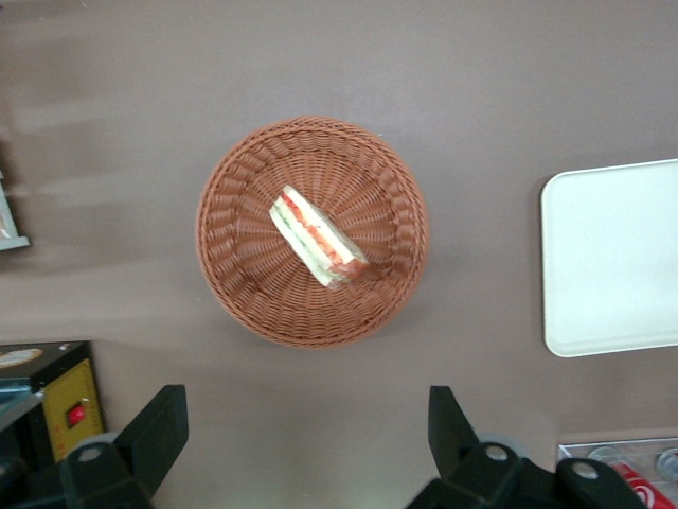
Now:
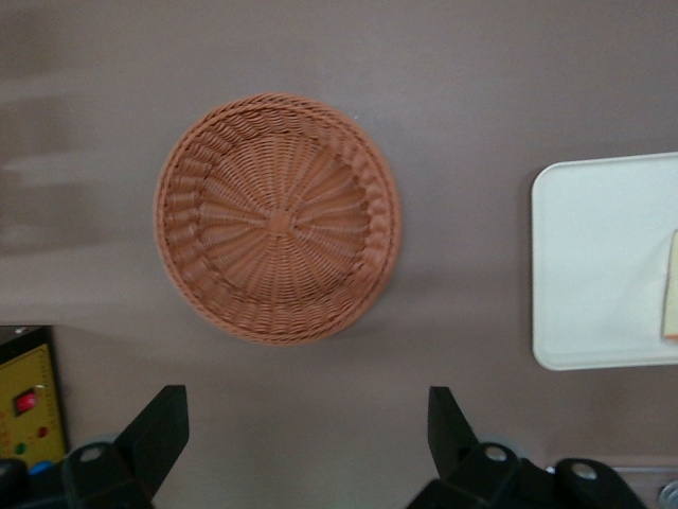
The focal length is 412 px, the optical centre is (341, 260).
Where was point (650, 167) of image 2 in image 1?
[645, 172]
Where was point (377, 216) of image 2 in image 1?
[405, 226]
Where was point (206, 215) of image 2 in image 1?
[241, 230]
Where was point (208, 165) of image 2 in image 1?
[243, 183]
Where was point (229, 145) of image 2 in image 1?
[263, 164]
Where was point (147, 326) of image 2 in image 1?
[185, 336]
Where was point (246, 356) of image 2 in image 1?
[281, 360]
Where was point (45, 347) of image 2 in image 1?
[87, 361]
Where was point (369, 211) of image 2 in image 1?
[395, 221]
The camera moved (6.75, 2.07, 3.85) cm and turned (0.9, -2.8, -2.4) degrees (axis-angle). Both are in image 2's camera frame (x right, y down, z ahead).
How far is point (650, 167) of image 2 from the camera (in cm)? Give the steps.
In image 1: (645, 172)
Lens distortion: small
With the camera's turn undone = (645, 172) rotated by (-0.9, 2.8, 2.4) degrees = (680, 189)
Shift in x = 680 - 650 = 30 px
Pixels from centre = 680 - 341 = 339 px
Depth = (focal length * move right - pixels from centre * move ahead) / shift = (412 * 6.75 - 339 * 3.85) / 30 = (2781 - 1305.15) / 30 = 1475.85 / 30 = 49.2 cm
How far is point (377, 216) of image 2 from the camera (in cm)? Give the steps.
In image 1: (405, 226)
Lens distortion: small
With the camera's turn undone = (405, 226) rotated by (-0.9, 2.8, 2.4) degrees = (427, 235)
Shift in x = 427 - 377 = 50 px
Pixels from centre = 427 - 341 = 86 px
Depth = (focal length * move right - pixels from centre * move ahead) / shift = (412 * 6.75 - 86 * 3.85) / 50 = (2781 - 331.1) / 50 = 2449.9 / 50 = 49.0 cm
